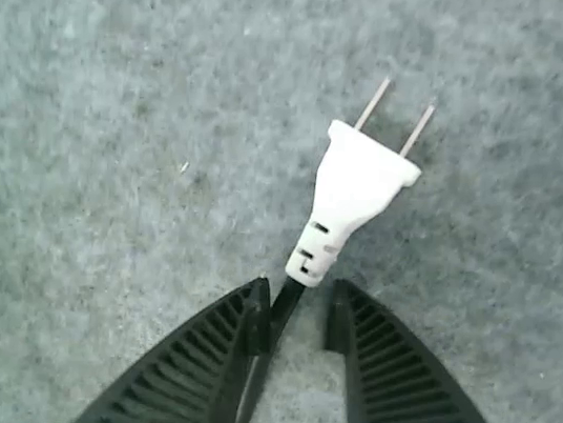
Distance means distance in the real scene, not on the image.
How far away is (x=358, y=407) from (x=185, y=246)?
0.07 meters

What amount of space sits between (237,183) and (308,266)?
1.19 inches

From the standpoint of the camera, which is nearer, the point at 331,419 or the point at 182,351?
the point at 182,351

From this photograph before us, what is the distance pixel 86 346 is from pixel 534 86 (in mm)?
141

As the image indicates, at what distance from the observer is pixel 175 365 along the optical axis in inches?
3.78

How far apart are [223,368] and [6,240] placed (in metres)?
0.09

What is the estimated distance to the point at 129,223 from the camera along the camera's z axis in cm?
13.9

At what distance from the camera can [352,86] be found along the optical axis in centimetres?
12.1

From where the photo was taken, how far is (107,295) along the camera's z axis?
0.467 ft

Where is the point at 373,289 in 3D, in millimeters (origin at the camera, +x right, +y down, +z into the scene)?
(24, 21, 124)

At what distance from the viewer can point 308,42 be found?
0.12 metres

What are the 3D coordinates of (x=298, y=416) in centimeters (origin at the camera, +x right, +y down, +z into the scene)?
(0.5, 5.6, 13.2)

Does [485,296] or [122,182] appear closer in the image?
[485,296]

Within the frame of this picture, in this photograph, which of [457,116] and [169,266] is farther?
[169,266]

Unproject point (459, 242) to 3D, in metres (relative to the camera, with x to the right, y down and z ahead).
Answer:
(0.044, 0.008, 0.118)

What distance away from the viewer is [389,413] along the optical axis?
84 mm

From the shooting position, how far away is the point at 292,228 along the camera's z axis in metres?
0.13

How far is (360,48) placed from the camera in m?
0.12

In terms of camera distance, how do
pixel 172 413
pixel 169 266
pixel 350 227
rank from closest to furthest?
pixel 172 413
pixel 350 227
pixel 169 266

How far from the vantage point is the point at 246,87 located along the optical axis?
12.7 cm

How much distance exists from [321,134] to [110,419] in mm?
80

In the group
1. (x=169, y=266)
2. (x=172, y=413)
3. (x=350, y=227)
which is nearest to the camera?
(x=172, y=413)

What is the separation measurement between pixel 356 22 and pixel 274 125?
0.107ft
